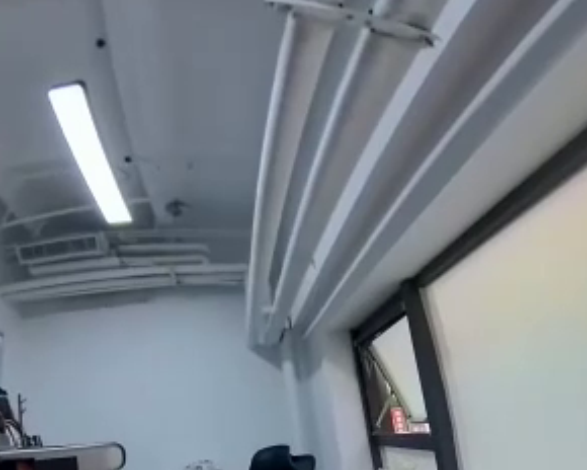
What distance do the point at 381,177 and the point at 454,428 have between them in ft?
3.935

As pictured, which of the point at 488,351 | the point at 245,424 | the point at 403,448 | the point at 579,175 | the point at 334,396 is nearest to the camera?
the point at 579,175

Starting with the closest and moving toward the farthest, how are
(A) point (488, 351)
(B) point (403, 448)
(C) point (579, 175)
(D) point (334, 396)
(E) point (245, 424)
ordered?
1. (C) point (579, 175)
2. (A) point (488, 351)
3. (B) point (403, 448)
4. (D) point (334, 396)
5. (E) point (245, 424)

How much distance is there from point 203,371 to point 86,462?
2.993m

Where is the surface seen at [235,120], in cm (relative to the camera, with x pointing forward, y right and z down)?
(235.8, -42.3, -83.8)

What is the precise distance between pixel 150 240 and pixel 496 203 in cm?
306.9

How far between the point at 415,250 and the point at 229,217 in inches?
88.73

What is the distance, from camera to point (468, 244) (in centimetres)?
115.3

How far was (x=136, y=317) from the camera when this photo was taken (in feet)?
10.207

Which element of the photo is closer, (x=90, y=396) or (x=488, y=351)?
(x=488, y=351)

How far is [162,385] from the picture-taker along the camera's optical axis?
2732mm

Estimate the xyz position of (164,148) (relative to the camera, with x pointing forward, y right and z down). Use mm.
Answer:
(2487, -992, -698)

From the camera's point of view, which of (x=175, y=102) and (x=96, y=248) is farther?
(x=96, y=248)

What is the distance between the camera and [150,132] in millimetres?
2357

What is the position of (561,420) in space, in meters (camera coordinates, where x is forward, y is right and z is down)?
(0.621, 0.864, 0.531)

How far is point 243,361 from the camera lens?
9.655 feet

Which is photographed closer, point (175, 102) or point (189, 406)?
point (175, 102)

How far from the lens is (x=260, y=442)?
8.161ft

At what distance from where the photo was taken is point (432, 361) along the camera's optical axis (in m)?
1.302

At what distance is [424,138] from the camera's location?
41.60 inches

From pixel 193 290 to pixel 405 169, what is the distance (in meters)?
2.769

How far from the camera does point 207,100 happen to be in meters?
2.205

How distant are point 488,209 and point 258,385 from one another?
2.627 meters
